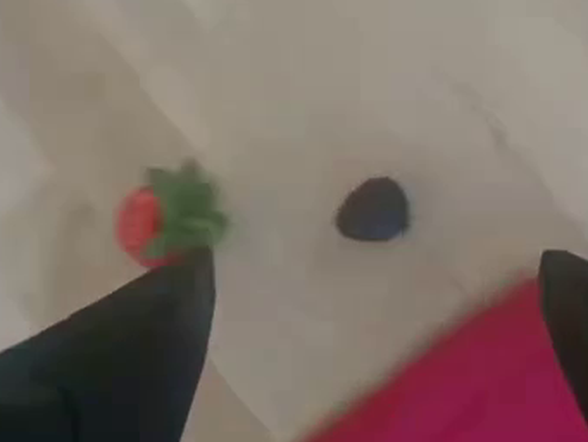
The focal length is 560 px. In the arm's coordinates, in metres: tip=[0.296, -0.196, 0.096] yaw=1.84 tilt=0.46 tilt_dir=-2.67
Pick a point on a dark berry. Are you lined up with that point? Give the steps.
Dark berry: pixel (373, 209)
Where the gripper would land: (384, 261)
Offset right in the picture ≈ -0.004 m
Offset up in the picture ≈ 0.018 m
Picture right, in the arm's axes = (cos(yaw), sin(yaw)) = (cos(1.84), sin(1.84)) = (-0.266, 0.964)
Picture up, in the arm's axes = (-sin(yaw), cos(yaw)) = (-0.964, -0.266)
Move = offset right × picture right + offset up × picture up = -0.004 × (-0.266, 0.964) + 0.018 × (-0.964, -0.266) = (-0.016, -0.009) m
New position = tip + move = (0.296, -0.196) + (-0.016, -0.009) = (0.280, -0.205) m
Distance to move = √((-0.016)² + (-0.009)²) = 0.018 m
Lined up (within 0.02 m)? 0.018 < 0.02, so yes
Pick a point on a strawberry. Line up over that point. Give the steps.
Strawberry: pixel (161, 216)
Where the gripper would land: (384, 261)
Offset right in the picture ≈ -0.075 m
Offset up in the picture ≈ 0.014 m
Picture right, in the arm's axes = (cos(yaw), sin(yaw)) = (cos(1.84), sin(1.84)) = (-0.266, 0.964)
Picture up, in the arm's axes = (-sin(yaw), cos(yaw)) = (-0.964, -0.266)
Move = offset right × picture right + offset up × picture up = -0.075 × (-0.266, 0.964) + 0.014 × (-0.964, -0.266) = (0.006, -0.076) m
New position = tip + move = (0.296, -0.196) + (0.006, -0.076) = (0.302, -0.272) m
Distance to move = √(0.006² + (-0.076)²) = 0.076 m
Lined up before moving (within 0.02 m)? 0.076 ≥ 0.02, so no
